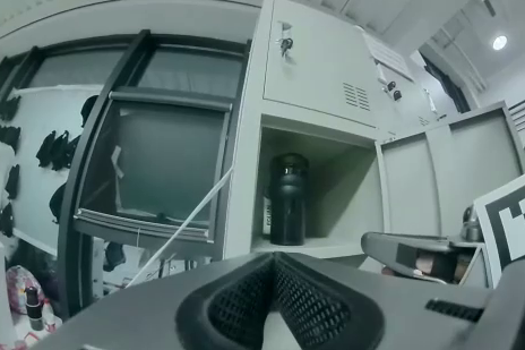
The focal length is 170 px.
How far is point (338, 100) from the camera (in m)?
0.337
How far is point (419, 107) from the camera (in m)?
0.454
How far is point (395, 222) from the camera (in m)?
0.282
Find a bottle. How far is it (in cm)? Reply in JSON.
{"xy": [287, 199], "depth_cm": 33.8}
